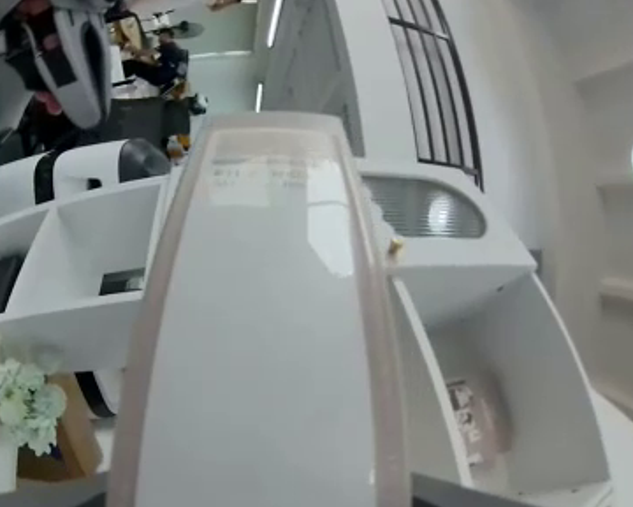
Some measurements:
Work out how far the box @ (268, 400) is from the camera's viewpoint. about 0.055 m
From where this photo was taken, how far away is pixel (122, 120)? about 1.350 m
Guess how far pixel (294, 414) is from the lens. about 0.053 m
